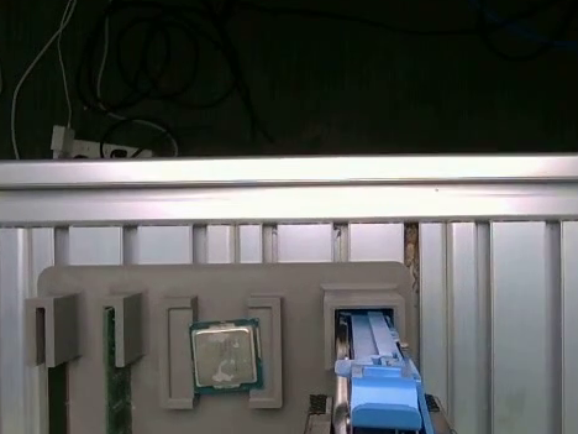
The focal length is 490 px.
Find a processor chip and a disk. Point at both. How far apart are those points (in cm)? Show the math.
Processor chip: pixel (226, 355), depth ≈ 25.7 cm
Disk: pixel (383, 416), depth ≈ 12.0 cm
Gap in the image plane ≈ 7.3 cm
Depth gap = 25.7 − 12.0 = 13.7 cm
Straight-line distance = √(gap in the image plane² + depth gap²) = √(7.3² + 13.7²) = 15.5 cm
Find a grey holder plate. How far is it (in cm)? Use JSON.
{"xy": [292, 281], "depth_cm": 26.9}
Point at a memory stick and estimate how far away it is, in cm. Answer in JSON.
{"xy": [111, 418], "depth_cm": 24.6}
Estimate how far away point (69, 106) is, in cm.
113.3
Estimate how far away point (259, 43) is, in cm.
112.2
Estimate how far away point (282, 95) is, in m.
1.122
